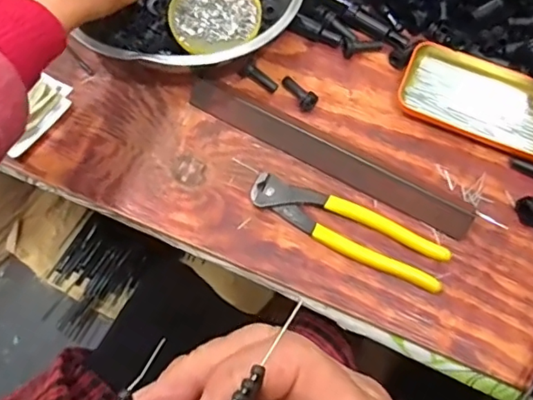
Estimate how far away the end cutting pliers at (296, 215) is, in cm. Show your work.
Edge pixels: (249, 198), (441, 284)
Actual size across the view ~ 17.2 cm
Size in pixels = sqrt((441 - 249)**2 + (284 - 198)**2) = 210 px
Focal length ~ 530 px
Depth = focal length * actual size / size in pixels = 530 * 17.2 / 210 = 43.4 cm
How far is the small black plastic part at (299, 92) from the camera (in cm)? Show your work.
Edge pixels: (283, 77), (314, 108)
Actual size across the view ~ 4.0 cm
Size in pixels = sqrt((314 - 283)**2 + (108 - 77)**2) = 44 px
Depth = focal length * actual size / size in pixels = 530 * 4.0 / 44 = 48.2 cm
